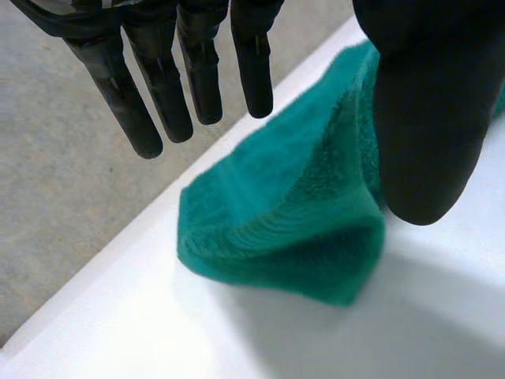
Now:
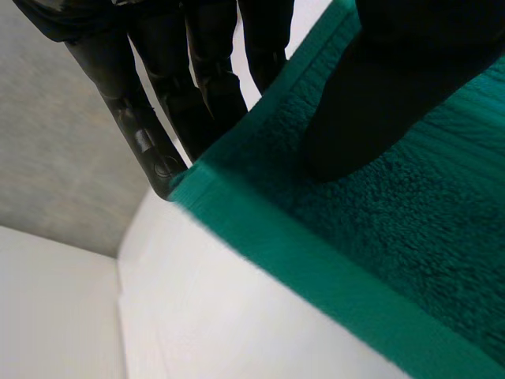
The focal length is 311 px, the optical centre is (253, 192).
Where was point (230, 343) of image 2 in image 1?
out of view
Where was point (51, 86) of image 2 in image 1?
[9, 146]
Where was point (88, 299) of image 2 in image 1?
out of view
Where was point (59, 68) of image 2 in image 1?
[25, 132]
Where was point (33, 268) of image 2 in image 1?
out of view
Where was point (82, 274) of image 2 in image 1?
out of view
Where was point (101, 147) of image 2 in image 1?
[37, 217]
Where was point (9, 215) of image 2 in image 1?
out of view
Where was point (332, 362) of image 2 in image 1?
out of view
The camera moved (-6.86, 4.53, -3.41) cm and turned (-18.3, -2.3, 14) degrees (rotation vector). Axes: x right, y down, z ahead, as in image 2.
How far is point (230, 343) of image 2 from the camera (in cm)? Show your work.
In image 1: out of view, so can't triangulate
Depth ~ 29.3 cm
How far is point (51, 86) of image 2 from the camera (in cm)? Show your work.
In image 1: (9, 146)
Lens distortion: small
Without the rotation = (9, 146) rotated by (18.3, 2.3, -14) degrees = (-4, 105)
Parallax in x = -4 - 51 = -55 px
Pixels from centre = -4 - 253 = -257 px
Depth = (focal length * move right - pixels from centre * move ahead) / parallax = (311 * (-6.86) - (-257) * (-3.41)) / (-55) = (-2133.46 - 876.37) / (-55) = -3009.83 / (-55) = 54.7 cm
